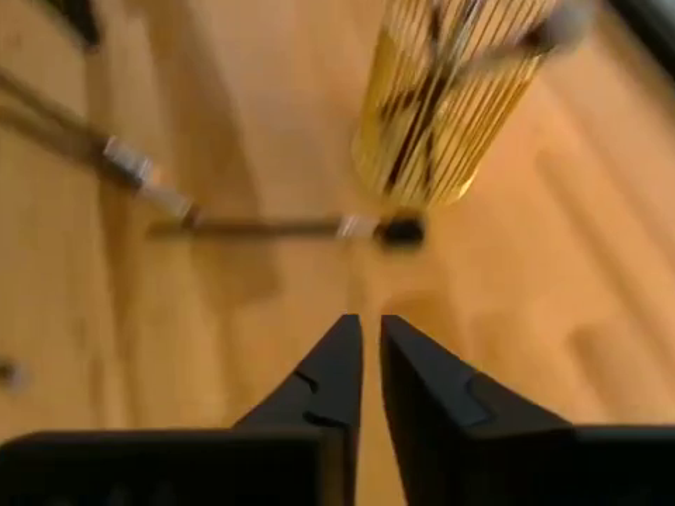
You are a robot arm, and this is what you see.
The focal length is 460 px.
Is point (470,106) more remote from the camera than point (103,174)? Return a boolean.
false

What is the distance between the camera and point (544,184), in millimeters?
285 millimeters

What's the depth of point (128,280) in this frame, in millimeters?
231 millimeters

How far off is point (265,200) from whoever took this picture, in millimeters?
260 millimeters

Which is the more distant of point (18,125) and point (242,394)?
point (18,125)

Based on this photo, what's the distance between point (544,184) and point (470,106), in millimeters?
104 millimeters

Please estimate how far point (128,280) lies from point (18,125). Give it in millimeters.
125 millimeters

